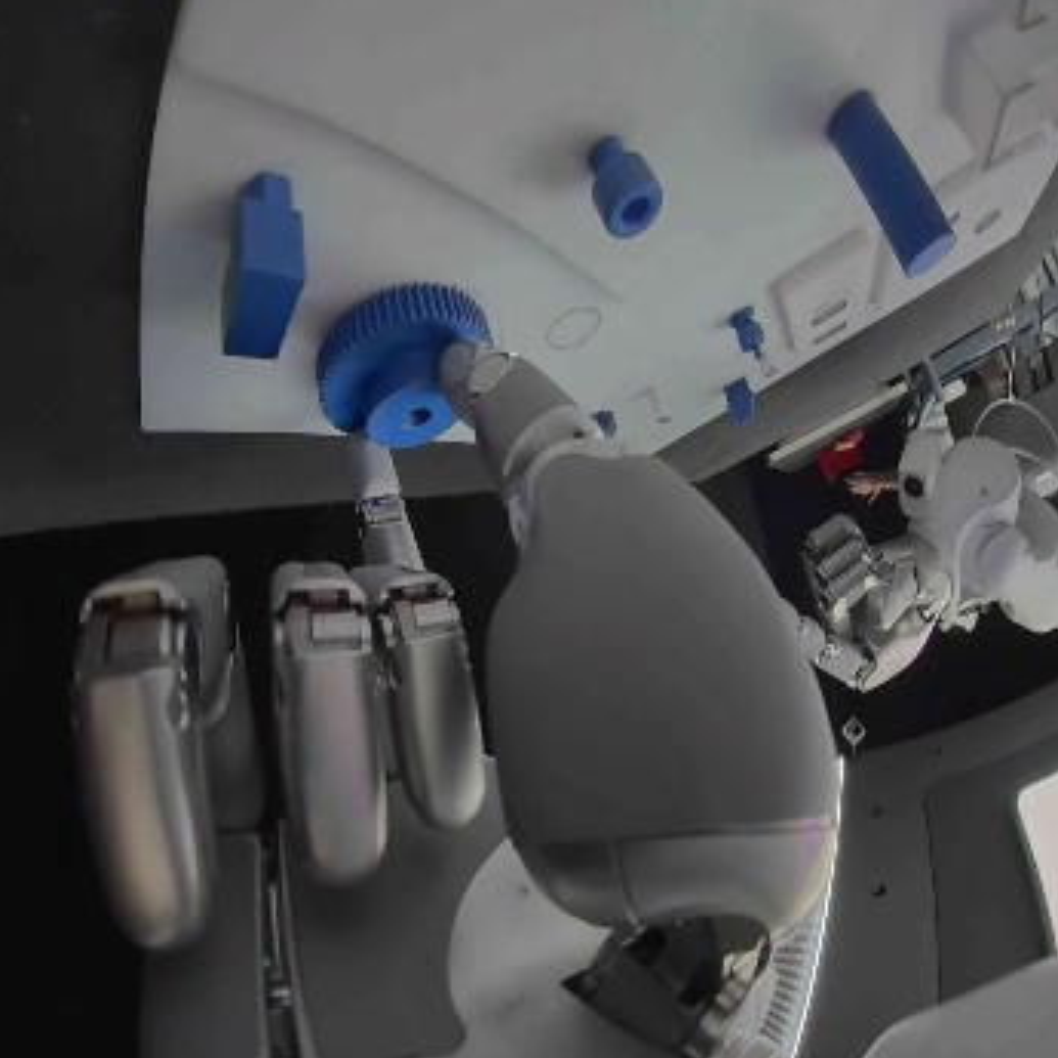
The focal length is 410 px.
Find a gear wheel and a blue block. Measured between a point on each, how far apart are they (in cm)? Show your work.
Gear wheel: pixel (403, 360), depth ≈ 12.4 cm
Blue block: pixel (268, 262), depth ≈ 6.0 cm
Gap in the image plane ≈ 1.2 cm
Depth gap = 12.4 - 6.0 = 6.4 cm
Straight-line distance = √(gap in the image plane² + depth gap²) = √(1.2² + 6.4²) = 6.5 cm
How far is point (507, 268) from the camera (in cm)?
11.4
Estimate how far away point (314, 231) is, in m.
0.082
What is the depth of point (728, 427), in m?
0.412
